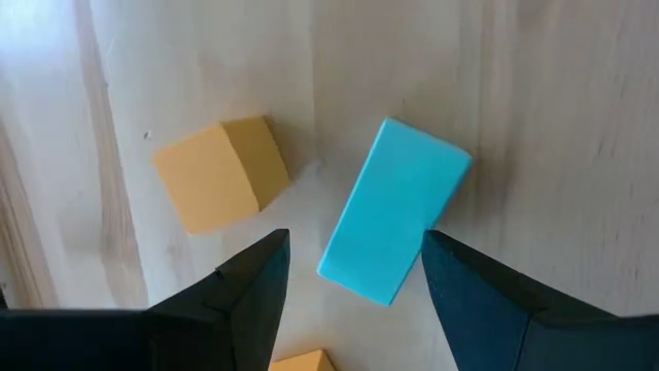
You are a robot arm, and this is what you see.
**How far away does the orange cube near (222, 172) sit from the point where this was shot? Roughly is fine.**
It's about 4 inches away.

**How far away does pixel (470, 130) sit from the point where this was shot? Roughly is fine.**
It's about 4 inches away.

**How far away does the teal bar block near (391, 223) sit from the point where this was shot? Roughly is fine.**
It's about 4 inches away.

**How far away does pixel (459, 62) sit from the point where this was shot? Roughly is fine.**
It's about 4 inches away.

**How far away does pixel (559, 92) sit from the point where this was shot? Roughly is fine.**
It's about 4 inches away.

**How far away does pixel (363, 261) sit from the point where this was shot? Roughly is fine.**
It's about 4 inches away.

**please estimate depth for pixel (423, 53)
Roughly is fine.**
Maybe 4 inches.

**What depth would a depth sensor at the camera report for pixel (164, 42)? Roughly is fine.**
It's about 5 inches away.

